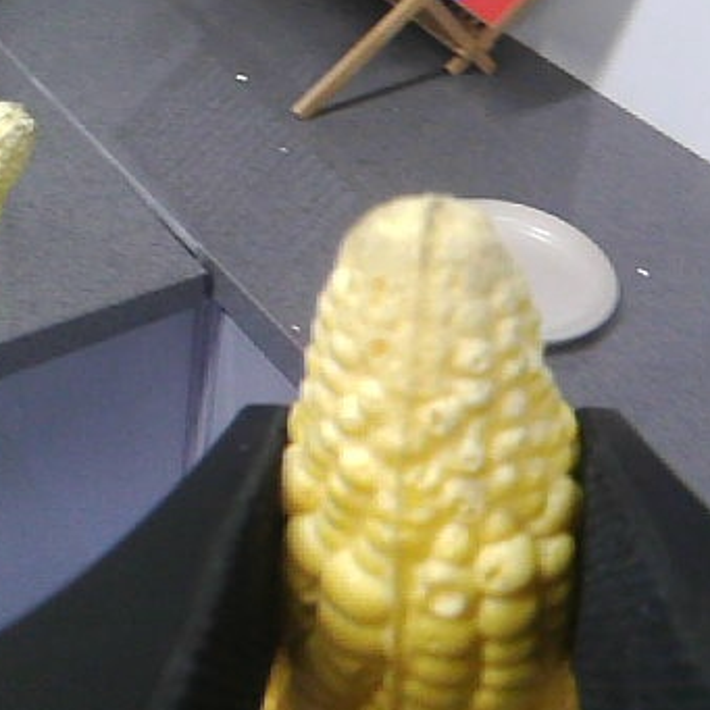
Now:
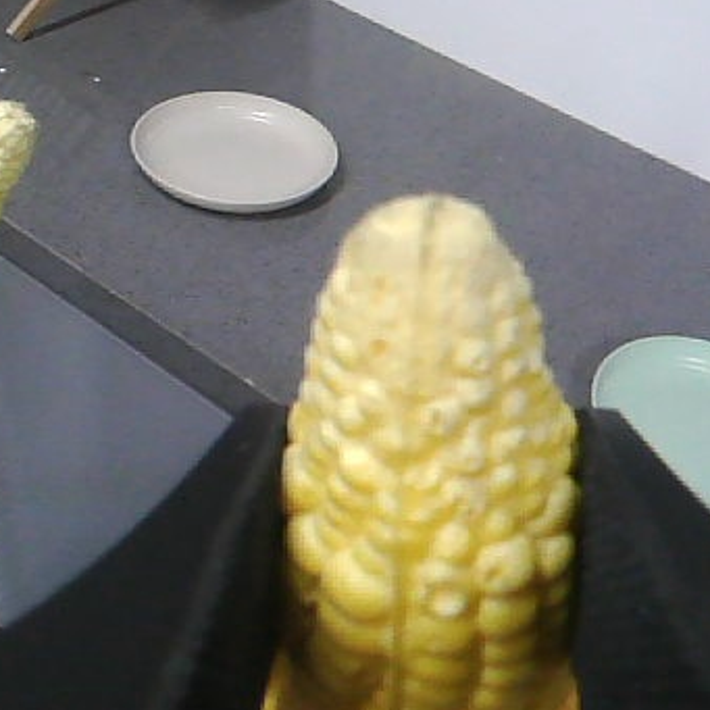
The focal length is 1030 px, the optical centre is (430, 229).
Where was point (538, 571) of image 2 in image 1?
moved
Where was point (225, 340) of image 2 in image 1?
hidden
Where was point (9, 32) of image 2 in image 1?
[295, 110]
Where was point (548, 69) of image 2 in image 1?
out of view
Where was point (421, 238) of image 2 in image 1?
moved
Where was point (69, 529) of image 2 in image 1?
hidden
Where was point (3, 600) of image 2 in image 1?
hidden
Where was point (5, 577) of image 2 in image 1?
hidden
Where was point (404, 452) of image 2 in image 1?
moved
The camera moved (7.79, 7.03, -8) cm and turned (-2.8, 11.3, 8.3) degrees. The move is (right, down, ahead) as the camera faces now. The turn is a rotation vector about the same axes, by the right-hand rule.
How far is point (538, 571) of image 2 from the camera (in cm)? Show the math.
In image 1: it moved, so can't triangulate
Depth by eye ≈ 10.5 cm
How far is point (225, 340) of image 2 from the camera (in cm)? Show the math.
In image 1: hidden, so can't triangulate
Depth by eye ≈ 83.4 cm
